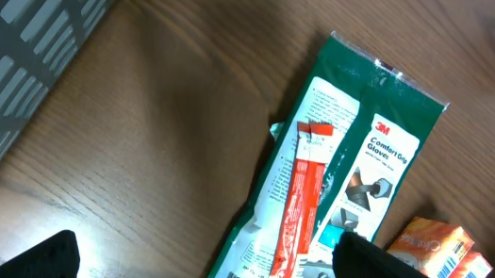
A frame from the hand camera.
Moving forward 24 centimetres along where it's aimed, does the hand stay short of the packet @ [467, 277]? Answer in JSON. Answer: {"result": false}
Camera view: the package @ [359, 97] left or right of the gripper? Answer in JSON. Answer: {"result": "right"}
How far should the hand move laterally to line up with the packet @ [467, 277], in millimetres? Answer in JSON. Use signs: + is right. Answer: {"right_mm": 247}
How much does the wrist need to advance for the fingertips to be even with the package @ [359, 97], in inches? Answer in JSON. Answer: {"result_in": 7.6}
